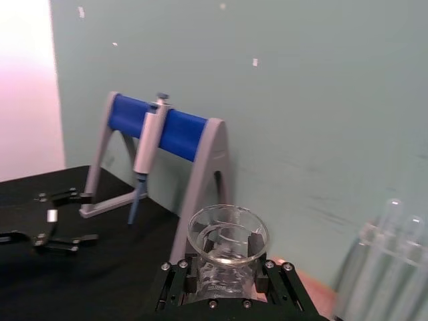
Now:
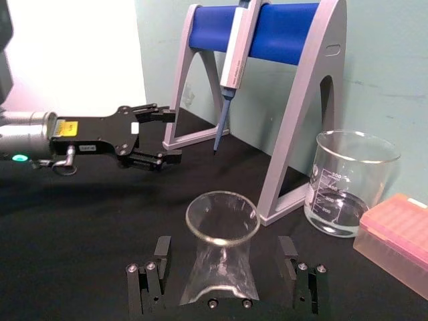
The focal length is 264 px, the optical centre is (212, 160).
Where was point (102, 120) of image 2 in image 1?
[17, 209]
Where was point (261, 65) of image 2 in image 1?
hidden
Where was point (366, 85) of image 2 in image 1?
[248, 172]
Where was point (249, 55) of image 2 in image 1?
[159, 146]
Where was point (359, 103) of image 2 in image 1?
[245, 184]
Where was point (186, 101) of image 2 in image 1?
[106, 162]
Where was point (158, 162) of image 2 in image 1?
[74, 248]
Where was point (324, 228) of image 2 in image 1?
hidden
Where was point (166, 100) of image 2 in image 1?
[87, 159]
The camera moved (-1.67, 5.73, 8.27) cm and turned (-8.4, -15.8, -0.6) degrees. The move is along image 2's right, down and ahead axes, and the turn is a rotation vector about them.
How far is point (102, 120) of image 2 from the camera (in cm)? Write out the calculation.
Match in image 1: (17, 209)
Lens distortion: small
Corrected for the turn = (17, 209) rotated by (8.4, 15.8, 0.6) degrees = (114, 164)
Shift in y = 164 - 120 = 44 px
Pixels from centre = 164 - 160 = 4 px
Depth = (focal length × move down - pixels from centre × move ahead) / shift = (264 × 5.73 - 4 × 8.27) / 44 = (1512.72 - 33.08) / 44 = 1479.64 / 44 = 33.6 cm
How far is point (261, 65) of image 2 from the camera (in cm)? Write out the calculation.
Match in image 1: hidden, so can't triangulate
Estimated depth ≈ 50.8 cm
